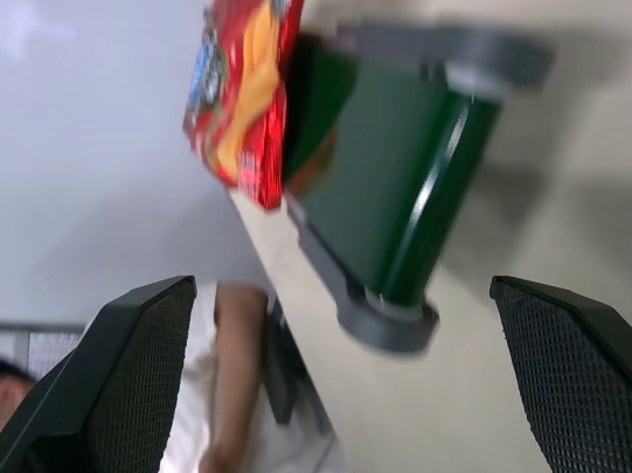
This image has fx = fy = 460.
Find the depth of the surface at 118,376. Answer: about 6.3cm
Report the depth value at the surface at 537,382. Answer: about 8.6cm
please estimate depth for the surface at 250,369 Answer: about 78.5cm
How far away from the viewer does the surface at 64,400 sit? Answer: about 5.8cm
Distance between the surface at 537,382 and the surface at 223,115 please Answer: about 27.5cm
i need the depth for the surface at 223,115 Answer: about 31.6cm
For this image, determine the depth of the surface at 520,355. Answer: about 9.3cm
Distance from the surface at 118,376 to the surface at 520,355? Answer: about 7.5cm
